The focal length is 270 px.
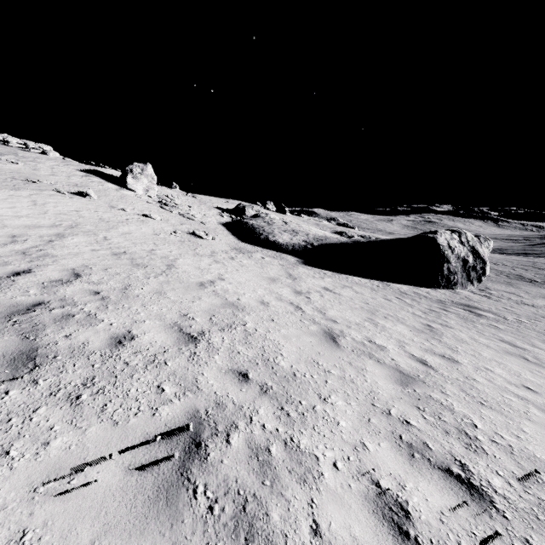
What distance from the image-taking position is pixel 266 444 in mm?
2885

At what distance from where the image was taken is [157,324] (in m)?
5.11

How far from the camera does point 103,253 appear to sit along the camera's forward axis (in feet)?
31.6

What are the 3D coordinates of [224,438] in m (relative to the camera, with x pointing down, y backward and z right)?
(1.74, -2.86, -0.50)

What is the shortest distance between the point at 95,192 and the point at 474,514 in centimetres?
2554

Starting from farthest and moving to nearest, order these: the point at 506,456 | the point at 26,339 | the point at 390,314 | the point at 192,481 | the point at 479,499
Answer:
the point at 390,314
the point at 26,339
the point at 506,456
the point at 479,499
the point at 192,481

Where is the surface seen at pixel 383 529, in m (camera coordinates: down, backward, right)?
(2.12, -2.25, 0.92)

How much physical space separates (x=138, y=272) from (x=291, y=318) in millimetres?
4780

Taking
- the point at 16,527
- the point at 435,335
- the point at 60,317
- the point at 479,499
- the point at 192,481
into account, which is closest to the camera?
the point at 16,527

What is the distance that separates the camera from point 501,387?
5.31 m

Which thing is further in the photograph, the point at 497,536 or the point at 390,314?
the point at 390,314

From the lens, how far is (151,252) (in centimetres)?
1148

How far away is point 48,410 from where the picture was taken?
2781mm

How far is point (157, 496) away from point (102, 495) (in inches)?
16.2

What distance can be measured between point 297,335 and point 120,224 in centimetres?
1384

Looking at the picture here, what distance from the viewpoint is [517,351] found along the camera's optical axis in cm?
824

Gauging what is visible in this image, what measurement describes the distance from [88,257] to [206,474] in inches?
335

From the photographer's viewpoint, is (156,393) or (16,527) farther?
(156,393)

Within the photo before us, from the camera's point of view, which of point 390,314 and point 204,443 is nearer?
point 204,443

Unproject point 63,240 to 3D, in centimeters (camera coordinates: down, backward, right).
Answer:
(-117, -999, -767)

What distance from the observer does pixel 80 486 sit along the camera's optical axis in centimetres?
214

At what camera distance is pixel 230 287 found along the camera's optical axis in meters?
8.75

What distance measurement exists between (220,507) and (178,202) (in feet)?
98.5
